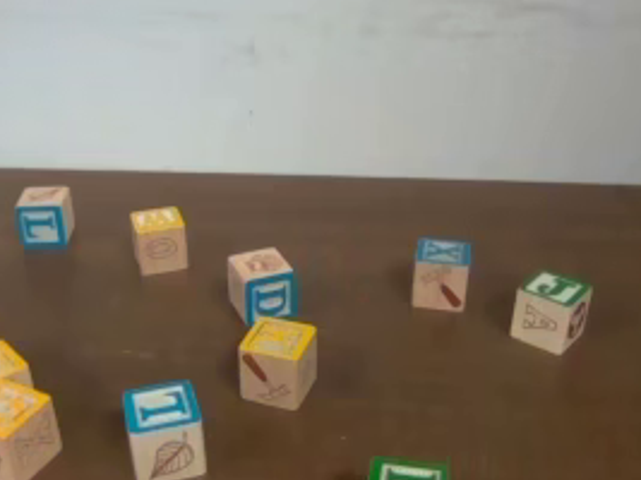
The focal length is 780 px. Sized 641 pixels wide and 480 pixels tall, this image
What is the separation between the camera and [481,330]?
436 millimetres

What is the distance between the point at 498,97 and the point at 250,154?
0.194 m

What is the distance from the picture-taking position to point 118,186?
0.607 meters

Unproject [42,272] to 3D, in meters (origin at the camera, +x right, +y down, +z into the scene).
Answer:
(-0.177, 0.021, 0.487)

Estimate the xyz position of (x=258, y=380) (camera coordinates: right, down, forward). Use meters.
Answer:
(-0.030, 0.068, 0.372)

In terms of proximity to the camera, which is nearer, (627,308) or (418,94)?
(627,308)

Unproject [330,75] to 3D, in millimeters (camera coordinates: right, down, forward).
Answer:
(7, -123, 591)

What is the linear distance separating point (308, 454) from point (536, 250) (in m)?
0.244

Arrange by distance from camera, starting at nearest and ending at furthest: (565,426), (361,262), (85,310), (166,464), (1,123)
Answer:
(166,464)
(565,426)
(85,310)
(361,262)
(1,123)

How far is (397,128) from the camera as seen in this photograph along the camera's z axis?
607 mm

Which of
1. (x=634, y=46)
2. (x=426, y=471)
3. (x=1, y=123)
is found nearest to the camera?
(x=426, y=471)

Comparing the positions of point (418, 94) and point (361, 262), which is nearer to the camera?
point (361, 262)

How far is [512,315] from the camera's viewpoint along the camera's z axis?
449 mm

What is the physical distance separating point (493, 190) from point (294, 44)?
0.612ft

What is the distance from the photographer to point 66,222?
51.8 centimetres

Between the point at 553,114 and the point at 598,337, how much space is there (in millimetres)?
221

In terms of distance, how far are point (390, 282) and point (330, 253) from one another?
5.1cm

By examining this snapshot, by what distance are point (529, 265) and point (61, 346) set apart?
29.1cm

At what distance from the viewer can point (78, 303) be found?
1.496ft

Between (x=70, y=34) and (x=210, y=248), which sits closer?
(x=210, y=248)

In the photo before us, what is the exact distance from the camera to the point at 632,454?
1.150 feet

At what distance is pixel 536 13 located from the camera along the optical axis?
1.849 ft

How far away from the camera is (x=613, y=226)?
551mm
